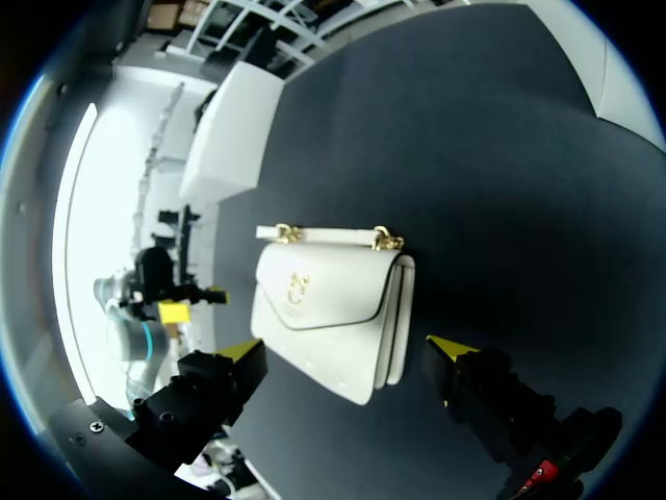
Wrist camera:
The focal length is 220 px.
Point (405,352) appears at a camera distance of 19.6 cm.
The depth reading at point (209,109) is 42.8 cm.
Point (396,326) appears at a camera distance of 18.4 cm.
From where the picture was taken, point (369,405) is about 22.1 cm away.
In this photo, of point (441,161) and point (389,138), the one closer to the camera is point (441,161).
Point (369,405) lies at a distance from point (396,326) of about 12.2 cm.
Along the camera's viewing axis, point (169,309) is 19.7 cm out.
